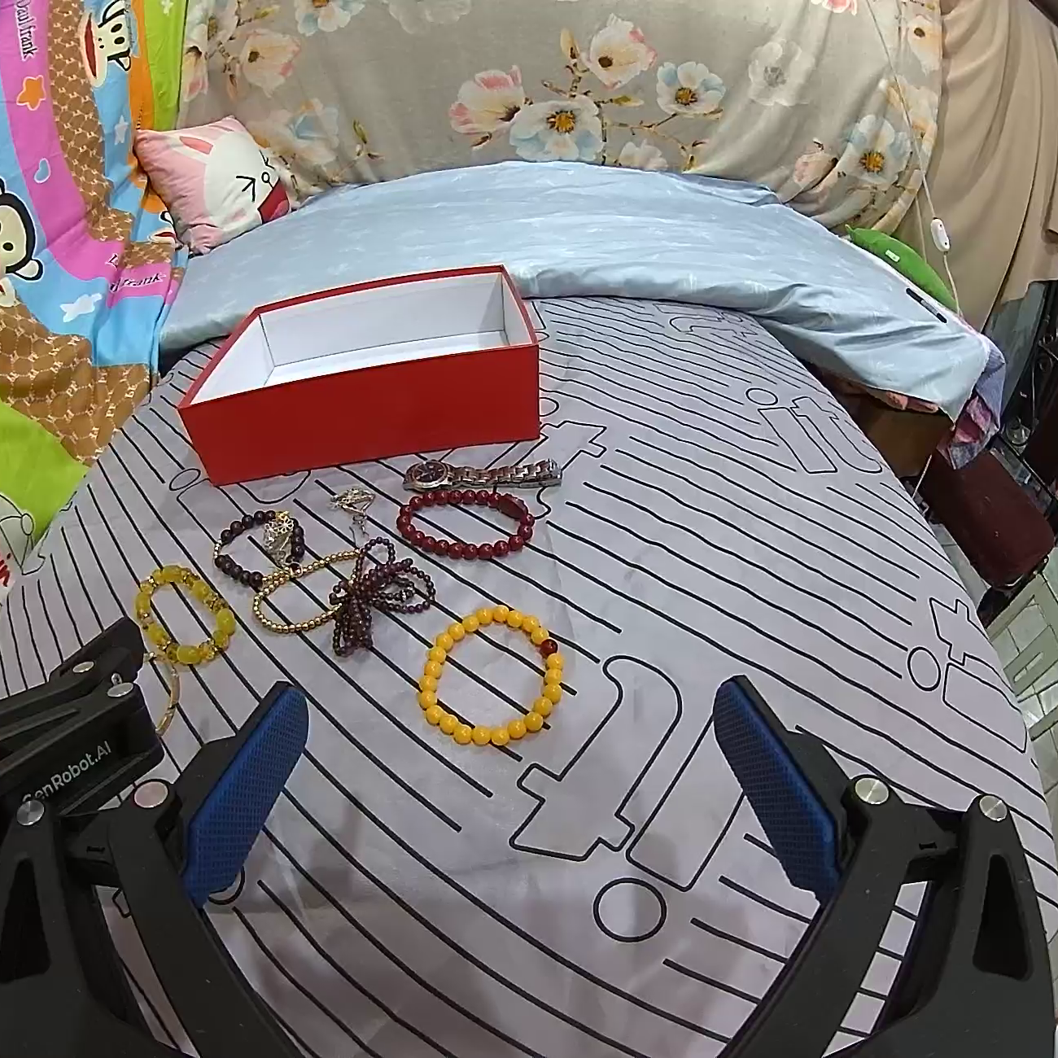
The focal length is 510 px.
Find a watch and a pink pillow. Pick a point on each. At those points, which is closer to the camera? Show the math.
Watch: at (485, 474), depth ≈ 29.3 cm
Pink pillow: at (216, 180), depth ≈ 69.3 cm
Depths: 29.3 < 69.3
Closer to the camera: watch
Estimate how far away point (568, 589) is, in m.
0.240
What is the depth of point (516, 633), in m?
0.225
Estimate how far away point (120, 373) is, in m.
0.439
